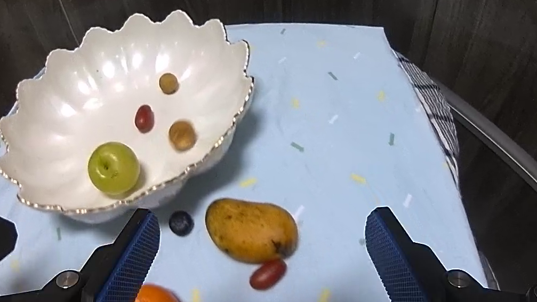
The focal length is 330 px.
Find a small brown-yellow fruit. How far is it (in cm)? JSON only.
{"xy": [258, 233], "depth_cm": 22.3}
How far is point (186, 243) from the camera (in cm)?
25.6
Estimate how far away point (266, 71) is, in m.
0.397
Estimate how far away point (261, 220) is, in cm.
22.8
